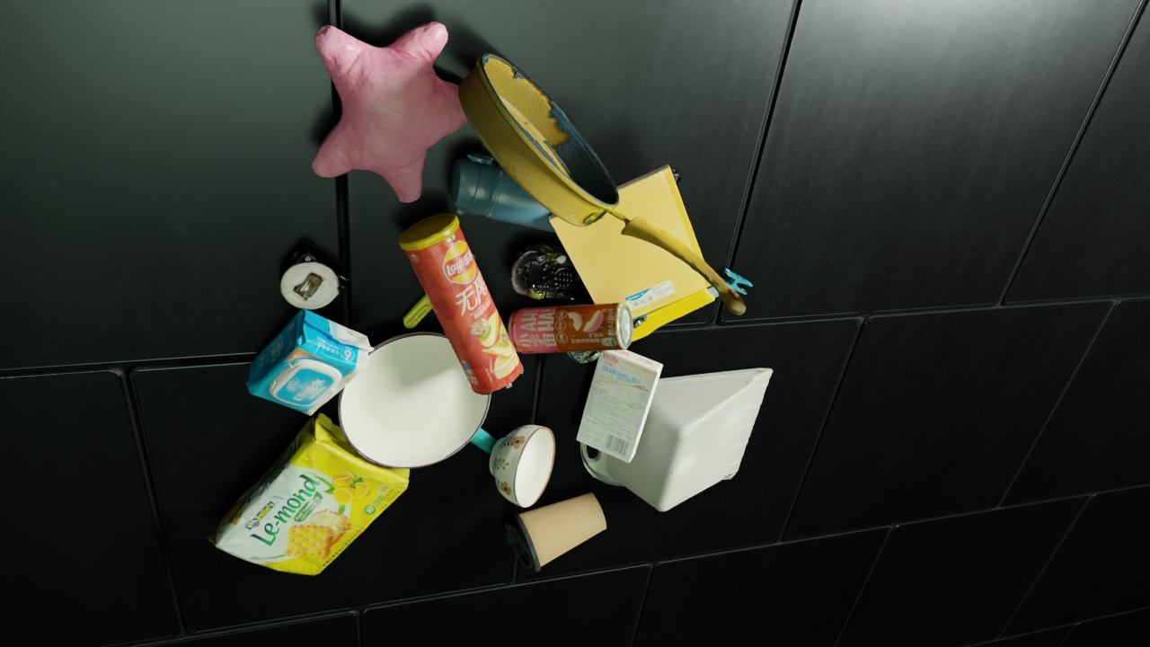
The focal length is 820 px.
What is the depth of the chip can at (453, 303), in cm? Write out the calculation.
Edge pixels: (423, 219), (506, 387)
True span parallel to the image plane ≈ 21.9 cm
Apparent span = sqrt((506 - 423)^2 + (387 - 219)^2) = 187 px
Depth = focal length * true span / apparent span = 820 * 21.9 / 187 = 96.0 cm
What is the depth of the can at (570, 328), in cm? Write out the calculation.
Edge pixels: (508, 333), (633, 326)
True span parallel to the image plane ≈ 15.3 cm
Apparent span = sqrt((633 - 508)^2 + (333 - 326)^2) = 125 px
Depth = focal length * true span / apparent span = 820 * 15.3 / 125 = 100.4 cm
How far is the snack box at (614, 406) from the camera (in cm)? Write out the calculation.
Edge pixels: (632, 352), (600, 452)
True span parallel to the image plane ≈ 14.5 cm
Apparent span = sqrt((632 - 600)^2 + (452 - 352)^2) = 105 px
Depth = focal length * true span / apparent span = 820 * 14.5 / 105 = 113.2 cm
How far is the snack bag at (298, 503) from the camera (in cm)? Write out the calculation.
Edge pixels: (340, 427), (226, 553)
True span parallel to the image plane ≈ 22.4 cm
Apparent span = sqrt((340 - 226)^2 + (553 - 427)^2) = 170 px
Depth = focal length * true span / apparent span = 820 * 22.4 / 170 = 108.0 cm
